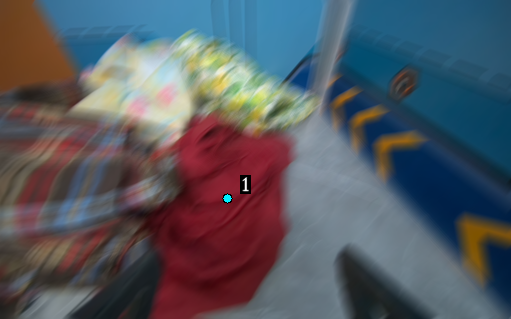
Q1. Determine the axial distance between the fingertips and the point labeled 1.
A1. 127mm.

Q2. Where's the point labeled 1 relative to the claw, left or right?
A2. Left.

